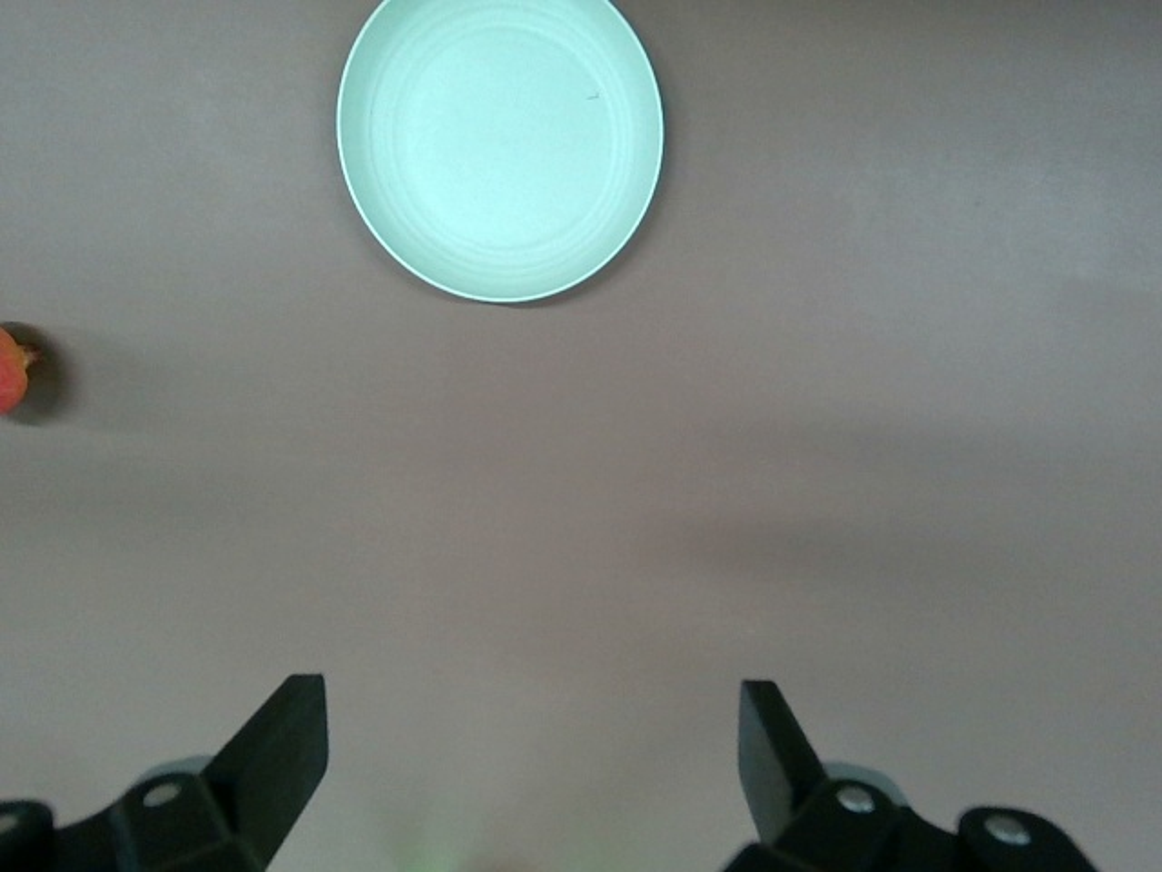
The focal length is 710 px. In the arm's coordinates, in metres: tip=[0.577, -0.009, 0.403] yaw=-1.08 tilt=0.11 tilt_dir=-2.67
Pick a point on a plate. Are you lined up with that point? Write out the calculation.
Plate: at (502, 131)
Spot straight below the gripper: (567, 401)
Offset right in the image ≈ -0.045 m
Offset up in the image ≈ 0.199 m
Image right, in the arm's axes = (cos(yaw), sin(yaw)) = (cos(-1.08), sin(-1.08)) = (0.471, -0.882)
Image up, in the arm's axes = (-sin(yaw), cos(yaw)) = (0.882, 0.471)
Move = offset right × image right + offset up × image up = -0.045 × (0.471, -0.882) + 0.199 × (0.882, 0.471) = (0.154, 0.133) m
New position = tip + move = (0.577, -0.009) + (0.154, 0.133) = (0.731, 0.124) m
Length of the move = √(0.154² + 0.133²) = 0.203 m
Lined up (within 0.02 m)? 0.203 ≥ 0.02, so no
